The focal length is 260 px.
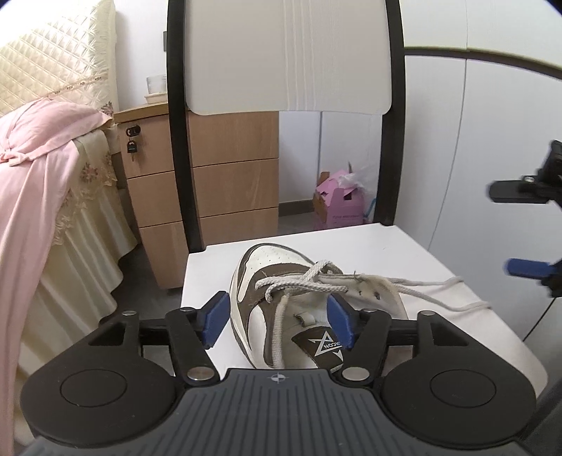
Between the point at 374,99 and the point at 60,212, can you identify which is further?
the point at 60,212

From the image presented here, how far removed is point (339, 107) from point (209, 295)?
30.1 centimetres

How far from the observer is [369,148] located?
806 mm

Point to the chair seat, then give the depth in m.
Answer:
(386, 246), 0.372 m

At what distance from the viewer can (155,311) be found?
2.498ft

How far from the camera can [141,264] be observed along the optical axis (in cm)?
95.2

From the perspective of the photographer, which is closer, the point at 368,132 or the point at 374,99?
the point at 374,99

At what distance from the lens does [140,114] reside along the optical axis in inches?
19.91

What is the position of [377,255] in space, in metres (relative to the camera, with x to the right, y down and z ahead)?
(0.140, 0.029, 0.352)

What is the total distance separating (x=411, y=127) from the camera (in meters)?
0.591

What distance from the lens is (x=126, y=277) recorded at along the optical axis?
2.891 feet

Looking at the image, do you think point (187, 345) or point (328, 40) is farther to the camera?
point (328, 40)

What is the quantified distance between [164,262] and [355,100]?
668mm

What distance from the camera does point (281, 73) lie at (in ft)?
0.977

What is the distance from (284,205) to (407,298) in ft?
3.362

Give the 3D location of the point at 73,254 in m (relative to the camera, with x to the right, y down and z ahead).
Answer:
(-0.436, 0.042, 0.437)

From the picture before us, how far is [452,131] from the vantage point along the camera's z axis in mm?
463

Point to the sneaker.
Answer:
(302, 309)
